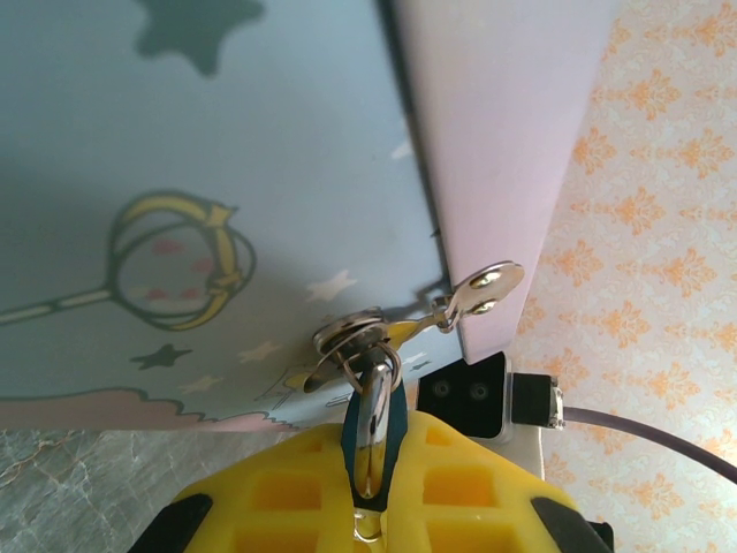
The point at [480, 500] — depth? Roughly 0.069 metres.
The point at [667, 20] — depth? Roughly 0.540 metres.
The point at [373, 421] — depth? Roughly 0.068 metres.
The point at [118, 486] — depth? Roughly 0.166 metres.
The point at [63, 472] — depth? Roughly 0.144 metres.
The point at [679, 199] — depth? Roughly 0.545 metres.
